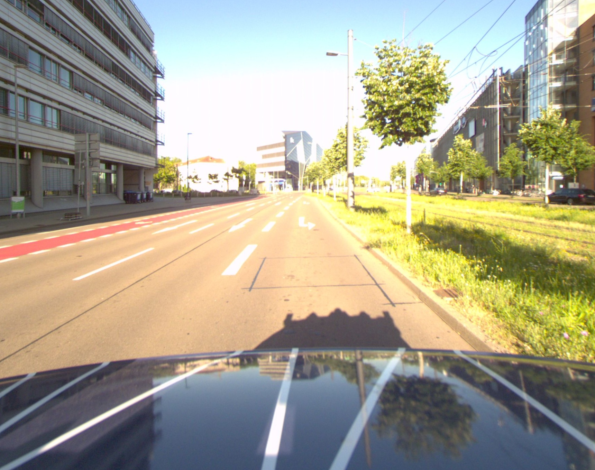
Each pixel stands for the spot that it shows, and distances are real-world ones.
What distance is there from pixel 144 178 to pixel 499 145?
63.8 meters

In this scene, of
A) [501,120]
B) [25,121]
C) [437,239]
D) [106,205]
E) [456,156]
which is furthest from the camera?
[501,120]

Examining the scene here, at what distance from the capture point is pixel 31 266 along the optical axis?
7769 millimetres

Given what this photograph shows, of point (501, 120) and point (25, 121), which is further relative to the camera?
point (501, 120)

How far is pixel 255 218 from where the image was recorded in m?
17.7

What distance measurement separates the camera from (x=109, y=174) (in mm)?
30789

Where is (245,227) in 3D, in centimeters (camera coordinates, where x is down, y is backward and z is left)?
(-39, -1393, 230)

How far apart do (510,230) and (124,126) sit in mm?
33340

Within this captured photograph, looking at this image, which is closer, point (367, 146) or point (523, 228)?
point (523, 228)

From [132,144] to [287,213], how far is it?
2296 centimetres

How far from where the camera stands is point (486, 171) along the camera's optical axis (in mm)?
49886

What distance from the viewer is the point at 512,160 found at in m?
41.0

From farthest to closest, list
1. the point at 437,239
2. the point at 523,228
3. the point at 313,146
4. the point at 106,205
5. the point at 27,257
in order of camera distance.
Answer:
the point at 313,146
the point at 106,205
the point at 523,228
the point at 27,257
the point at 437,239

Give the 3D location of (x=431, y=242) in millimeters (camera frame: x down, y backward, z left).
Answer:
(164, -8853, -3720)

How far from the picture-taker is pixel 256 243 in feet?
32.0

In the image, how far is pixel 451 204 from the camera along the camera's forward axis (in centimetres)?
2605

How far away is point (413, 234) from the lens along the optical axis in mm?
9562

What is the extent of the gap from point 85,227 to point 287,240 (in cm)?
1178

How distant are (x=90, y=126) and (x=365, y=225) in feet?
82.2

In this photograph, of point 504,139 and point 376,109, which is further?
point 504,139

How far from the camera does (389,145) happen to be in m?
8.57

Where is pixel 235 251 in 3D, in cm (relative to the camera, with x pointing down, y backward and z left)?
(40, -865, 168)

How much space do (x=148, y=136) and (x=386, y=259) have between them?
38610 millimetres
